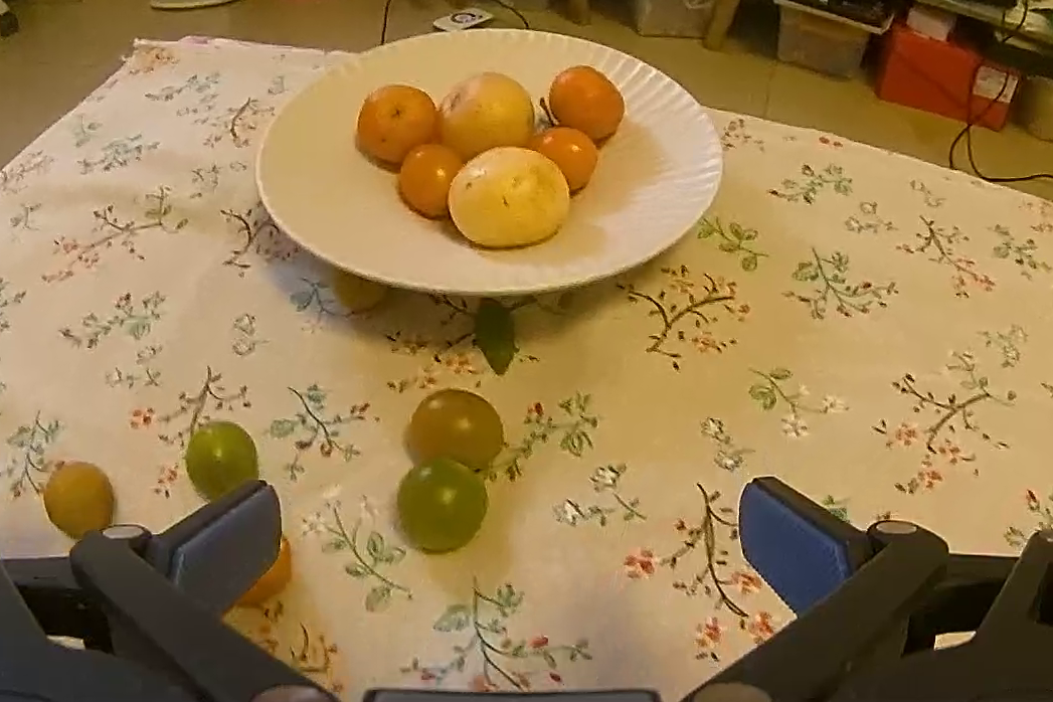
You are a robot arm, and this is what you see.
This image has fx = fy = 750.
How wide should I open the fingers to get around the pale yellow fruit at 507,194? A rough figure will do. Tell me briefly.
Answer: Probably around 5 centimetres.
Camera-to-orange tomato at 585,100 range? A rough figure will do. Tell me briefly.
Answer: Estimated at 34 centimetres.
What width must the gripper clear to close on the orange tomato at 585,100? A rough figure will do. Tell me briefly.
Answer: Around 4 centimetres, I'd say.
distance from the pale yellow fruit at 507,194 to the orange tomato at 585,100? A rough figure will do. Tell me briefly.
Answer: roughly 8 centimetres
